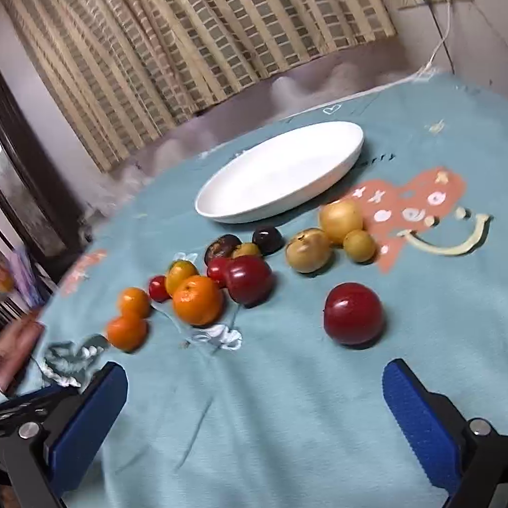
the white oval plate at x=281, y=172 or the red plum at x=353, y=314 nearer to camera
the red plum
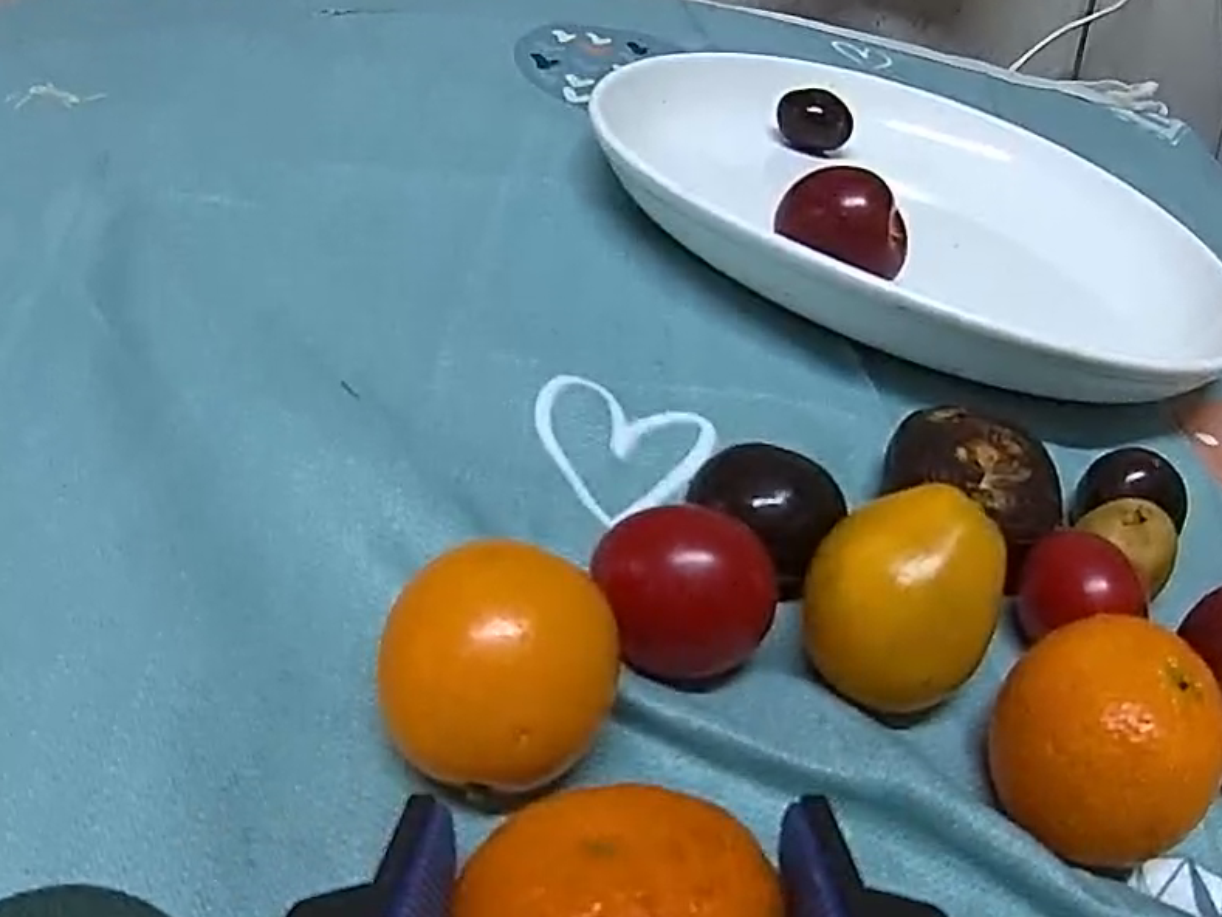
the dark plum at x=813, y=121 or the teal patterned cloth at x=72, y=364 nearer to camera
the teal patterned cloth
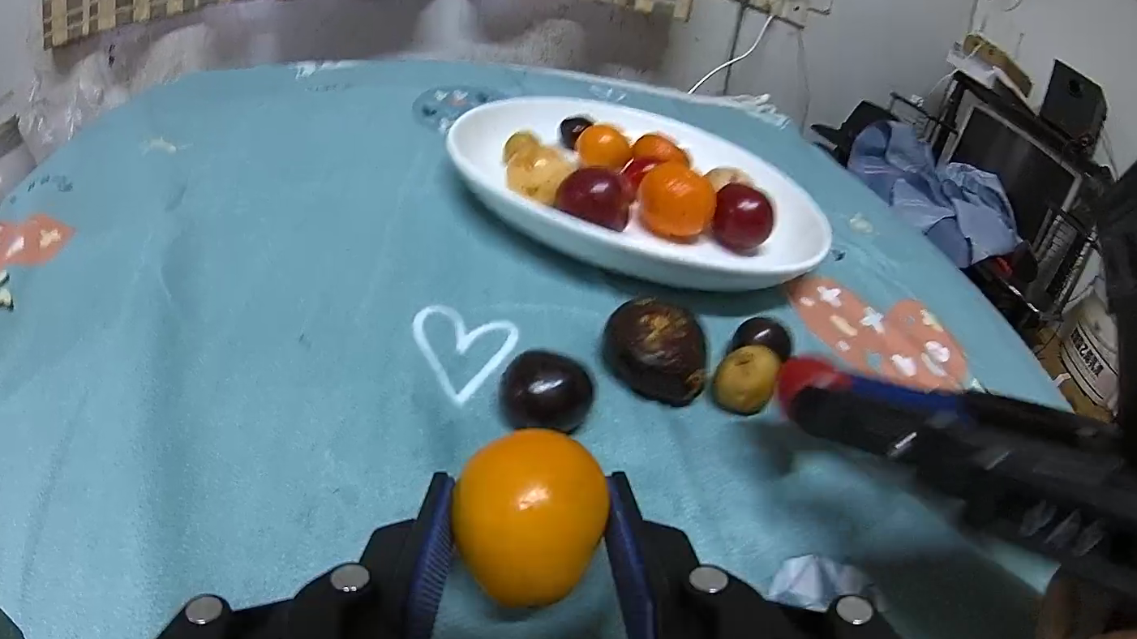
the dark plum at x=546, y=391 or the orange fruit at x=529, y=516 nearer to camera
the orange fruit
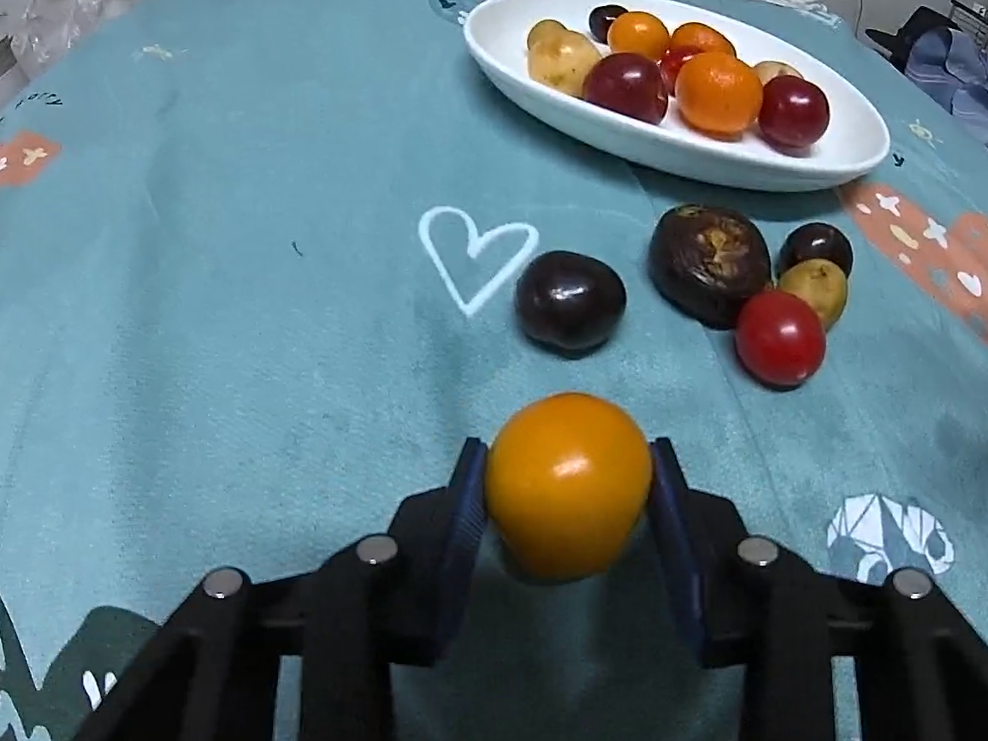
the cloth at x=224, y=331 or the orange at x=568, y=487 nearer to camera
the orange
